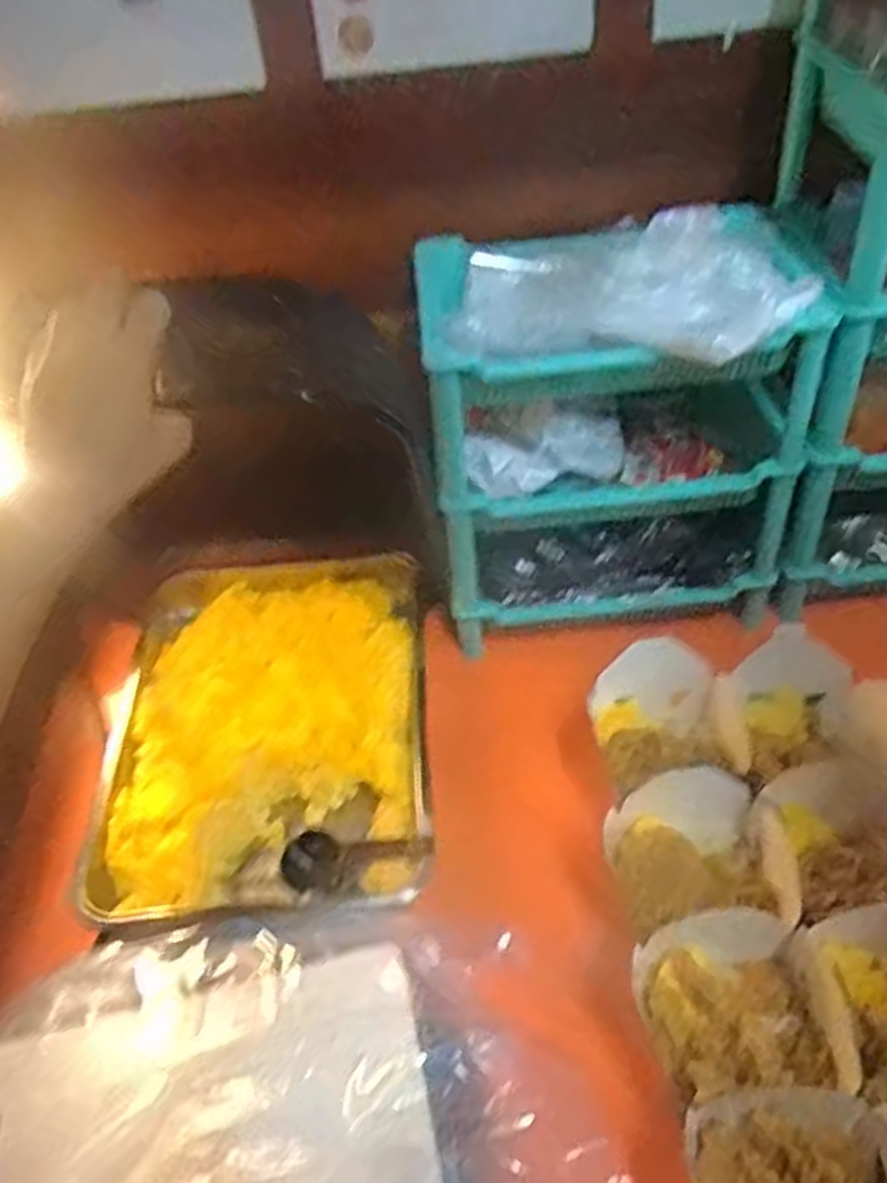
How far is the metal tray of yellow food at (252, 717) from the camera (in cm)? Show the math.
Edges: (257, 563), (257, 910)
Physical size ~ 31.8 cm
Size in the image = 910 - 563 = 347 px
Focal length ~ 920 px
Distance from the camera = focal length * physical size / size in the image = 920 * 31.8 / 347 = 84.3 cm
